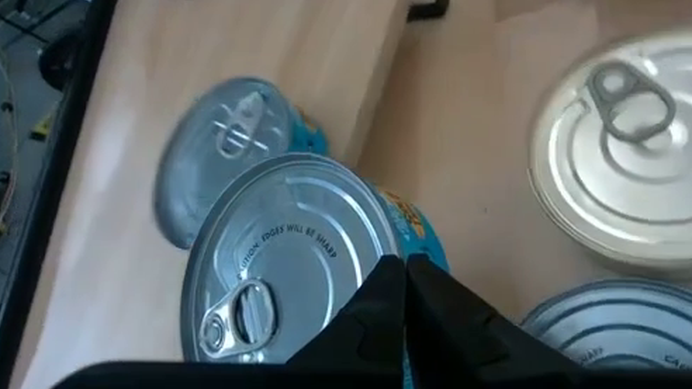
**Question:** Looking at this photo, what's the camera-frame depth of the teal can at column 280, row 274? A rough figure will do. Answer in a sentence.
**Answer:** I'd say 13 cm.

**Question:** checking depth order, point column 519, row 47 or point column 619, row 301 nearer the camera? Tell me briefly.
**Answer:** Closer: point column 619, row 301

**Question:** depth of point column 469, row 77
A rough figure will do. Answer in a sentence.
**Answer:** I'd estimate 24 cm.

